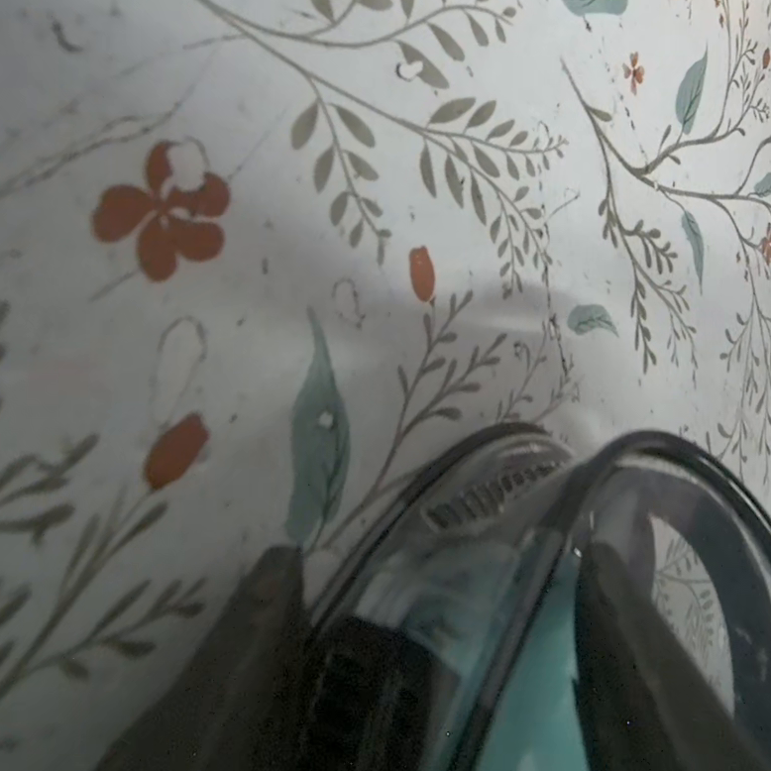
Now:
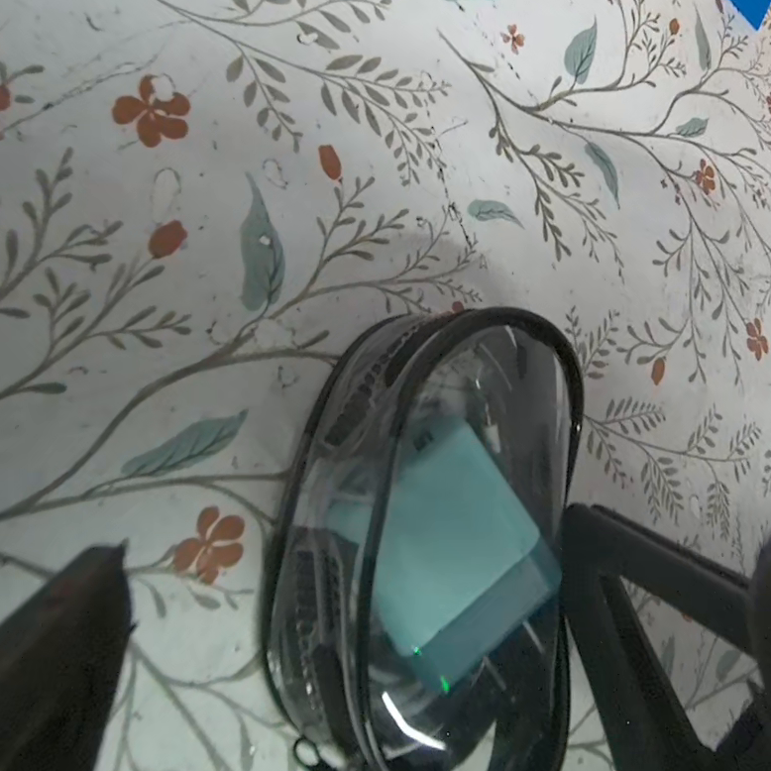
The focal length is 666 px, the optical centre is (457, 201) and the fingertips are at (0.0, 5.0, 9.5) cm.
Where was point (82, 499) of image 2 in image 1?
out of view
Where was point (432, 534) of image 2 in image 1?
out of view
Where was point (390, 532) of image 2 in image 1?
out of view
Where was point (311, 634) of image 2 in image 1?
out of view
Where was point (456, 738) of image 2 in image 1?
out of view
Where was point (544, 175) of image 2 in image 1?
[643, 261]
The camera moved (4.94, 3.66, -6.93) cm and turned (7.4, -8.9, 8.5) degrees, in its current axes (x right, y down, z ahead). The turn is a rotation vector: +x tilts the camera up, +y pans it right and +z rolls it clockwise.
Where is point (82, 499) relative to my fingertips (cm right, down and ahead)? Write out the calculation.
Same point in image 1: out of view, so can't triangulate
Depth by eye ≈ 13.4 cm
Right of the camera ≈ -7.5 cm
Down from the camera ≈ 5.6 cm
From the fingertips = (right, down, depth) - fingertips = (-7.5, 5.6, 13.4) - (0.0, 5.0, 9.5) = (-7.5, 0.6, 3.9) cm
Would the fingertips close on that exact spot? no
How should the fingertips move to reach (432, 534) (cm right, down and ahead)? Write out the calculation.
Same point in image 1: out of view, so can't triangulate
Depth by eye ≈ 14.5 cm
Right of the camera ≈ -0.5 cm
Down from the camera ≈ 6.8 cm
From the fingertips = (right, down, depth) - fingertips = (-0.5, 6.8, 14.5) - (0.0, 5.0, 9.5) = (-0.5, 1.8, 5.0) cm
Would the fingertips close on that exact spot? no
